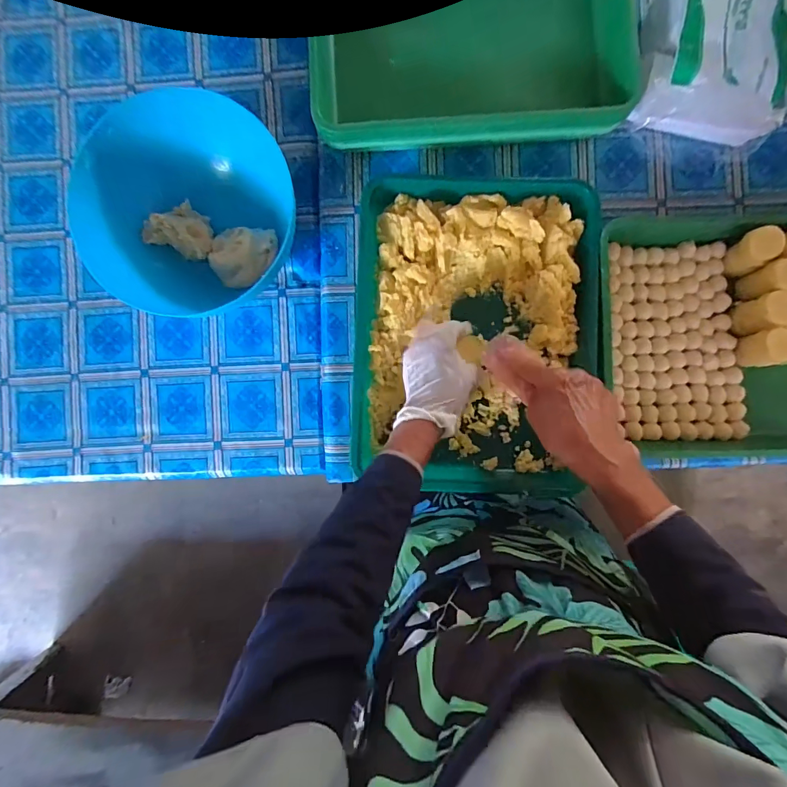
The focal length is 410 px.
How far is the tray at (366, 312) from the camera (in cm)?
48.3
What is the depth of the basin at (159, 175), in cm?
49.5
